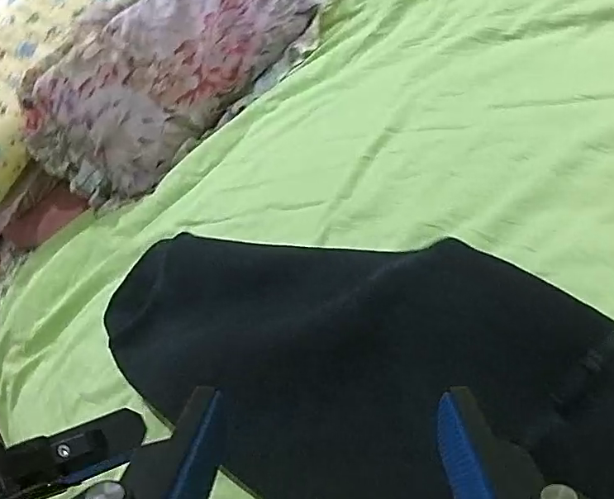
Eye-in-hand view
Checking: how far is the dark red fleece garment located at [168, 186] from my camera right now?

Dark red fleece garment not found

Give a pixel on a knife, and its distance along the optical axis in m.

Not found

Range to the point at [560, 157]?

0.244 m

